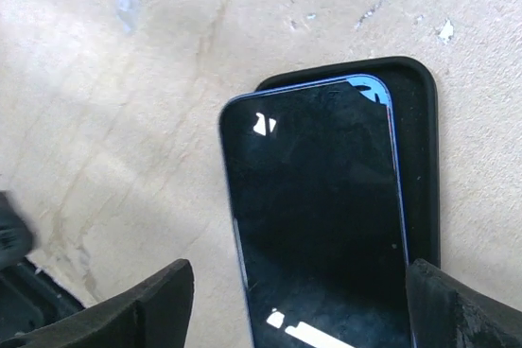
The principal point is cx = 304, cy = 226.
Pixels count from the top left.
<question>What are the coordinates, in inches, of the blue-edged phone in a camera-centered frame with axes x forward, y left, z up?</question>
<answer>(6.3, -0.1, 1.3)</answer>
